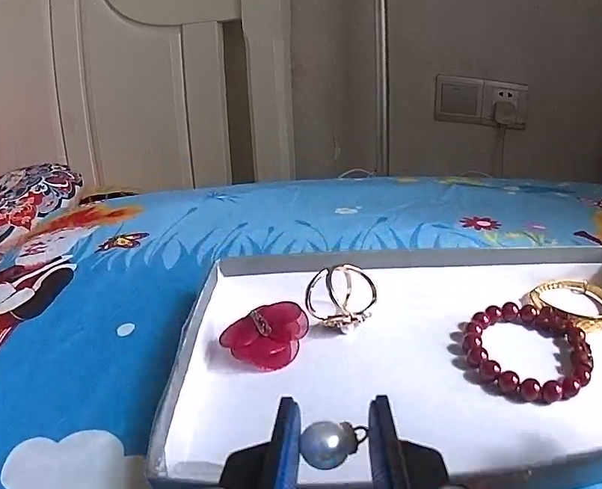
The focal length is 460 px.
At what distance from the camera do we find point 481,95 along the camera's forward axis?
781mm

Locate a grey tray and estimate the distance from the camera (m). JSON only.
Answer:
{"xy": [188, 331], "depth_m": 0.227}

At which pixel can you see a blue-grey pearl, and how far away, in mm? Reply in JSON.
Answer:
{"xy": [324, 445], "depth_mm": 111}

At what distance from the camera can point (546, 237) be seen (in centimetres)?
38.4

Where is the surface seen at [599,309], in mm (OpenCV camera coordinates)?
(205, 40, 268)

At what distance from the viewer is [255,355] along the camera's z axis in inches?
9.22

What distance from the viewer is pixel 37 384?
0.239 metres

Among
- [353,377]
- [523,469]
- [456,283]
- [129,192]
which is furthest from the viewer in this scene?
[129,192]

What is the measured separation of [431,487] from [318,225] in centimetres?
35.4

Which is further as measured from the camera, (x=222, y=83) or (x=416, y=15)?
(x=222, y=83)

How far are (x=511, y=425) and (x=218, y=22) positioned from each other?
805 mm

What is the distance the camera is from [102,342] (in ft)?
0.906

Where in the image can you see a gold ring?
(341, 294)

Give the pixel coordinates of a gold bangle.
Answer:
[573, 305]

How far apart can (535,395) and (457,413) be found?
0.042 m

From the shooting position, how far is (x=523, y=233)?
0.391 metres

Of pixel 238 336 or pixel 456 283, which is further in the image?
pixel 456 283

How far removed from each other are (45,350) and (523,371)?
29.7 centimetres

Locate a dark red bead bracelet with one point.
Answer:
(528,350)

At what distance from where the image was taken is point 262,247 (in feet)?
1.274

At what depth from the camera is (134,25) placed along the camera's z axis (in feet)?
2.627

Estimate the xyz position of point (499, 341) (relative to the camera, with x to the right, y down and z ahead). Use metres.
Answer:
(0.116, 0.055, 0.247)
